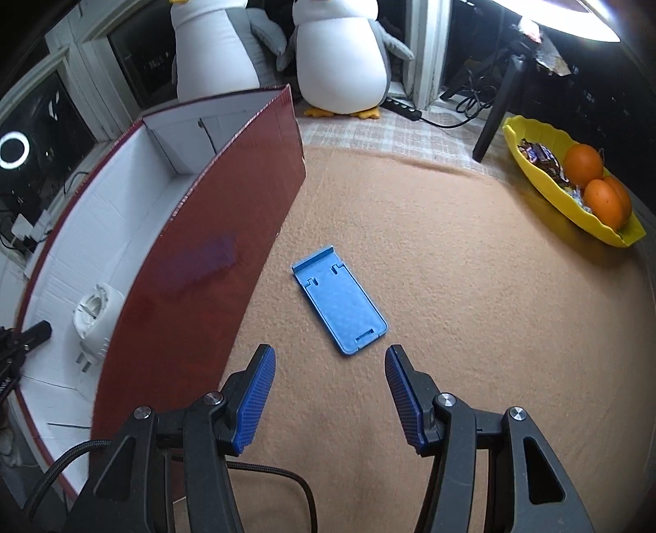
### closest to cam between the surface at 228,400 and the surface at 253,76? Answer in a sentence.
Comparing how far the surface at 228,400 and the surface at 253,76 are from the camera, the nearer is the surface at 228,400.

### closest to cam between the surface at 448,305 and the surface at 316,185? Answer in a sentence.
Comparing how far the surface at 448,305 and the surface at 316,185 are from the camera, the nearer is the surface at 448,305.

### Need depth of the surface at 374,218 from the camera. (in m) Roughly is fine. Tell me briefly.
The camera depth at the surface at 374,218 is 0.21 m.

